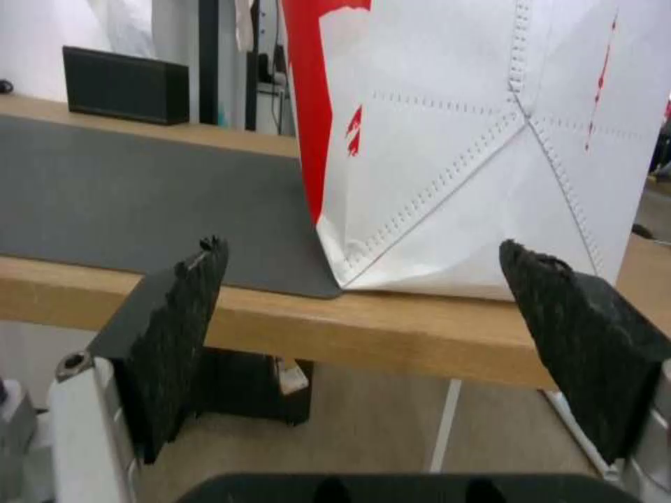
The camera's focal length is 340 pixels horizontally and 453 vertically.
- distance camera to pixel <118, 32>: 707 mm
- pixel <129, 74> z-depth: 685 mm
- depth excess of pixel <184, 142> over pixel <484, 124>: 380 mm
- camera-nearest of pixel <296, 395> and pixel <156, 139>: pixel <156, 139>
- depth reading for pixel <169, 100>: 717 mm
